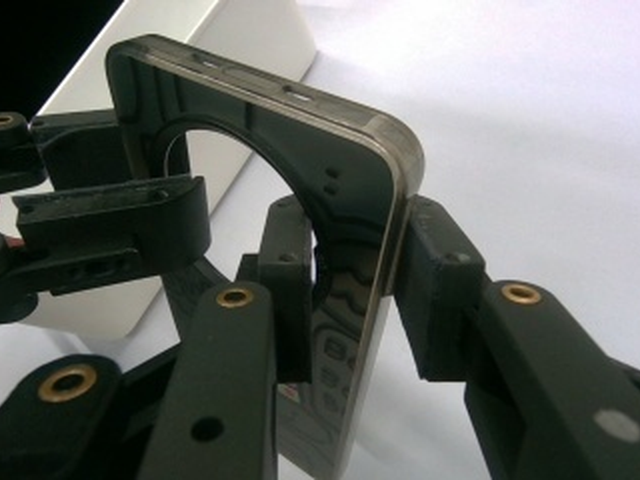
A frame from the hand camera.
Operator: In three-dimensional space, how far apart are the white wall seen at 259,39 and the spot at pixel 317,401?
A) 23.3 cm B) 42.6 cm C) 77.8 cm
Robot: A)
Operator: How far are the spot at pixel 395,77 and the spot at pixel 421,447 from each other?
A) 12.3 cm B) 23.1 cm
Robot: B)
Operator: Between the spot at pixel 593,169 and the white wall seen at 259,39, which is at greater depth?
A) the spot at pixel 593,169 B) the white wall seen at 259,39
Robot: B)
Operator: What depth would a depth sensor at the camera report for the spot at pixel 363,455?
A) 20.7 cm B) 97.5 cm C) 44.9 cm
Robot: A)
Operator: Please give distance of the spot at pixel 593,169 from the spot at pixel 601,161.
Robot: 0.6 cm
Operator: Is the spot at pixel 395,77 less than 40 cm from the camera?
A) Yes B) No
Robot: A)
Operator: Not the pixel distance, the real one: how far is the spot at pixel 363,455 from the spot at pixel 165,189?
A) 30.4 cm B) 17.1 cm
Robot: B)
Operator: From where this photo was taken, how far away is the spot at pixel 165,189?
A) 14.6 cm B) 9.0 cm
Robot: B)
